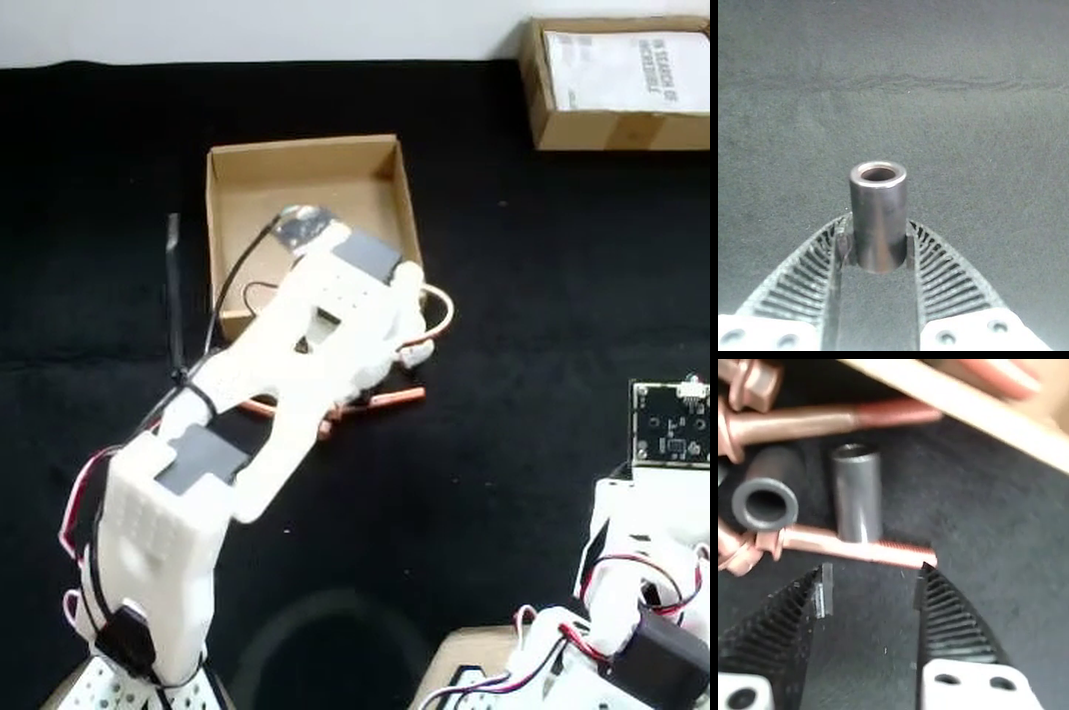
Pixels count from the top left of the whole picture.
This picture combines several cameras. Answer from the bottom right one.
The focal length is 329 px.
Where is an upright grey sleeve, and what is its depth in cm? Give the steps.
Location: (857, 494)
Edge pixels: (854, 443), (858, 541)
Size in the image = sqrt((858 - 854)^2 + (541 - 443)^2) = 98 px
Real size: about 4.2 cm
Depth = focal length * real size / size in the image = 329 * 4.2 / 98 = 14.1 cm
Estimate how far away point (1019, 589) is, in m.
0.155
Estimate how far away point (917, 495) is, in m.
0.141
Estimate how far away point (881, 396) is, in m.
0.127
